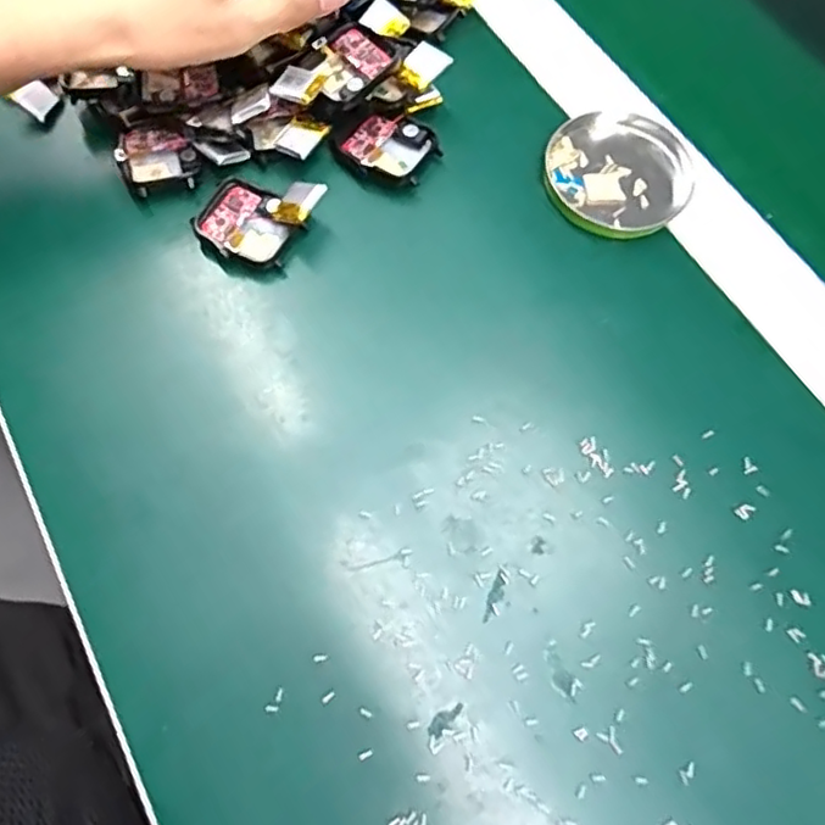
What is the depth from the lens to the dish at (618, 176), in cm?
34.6
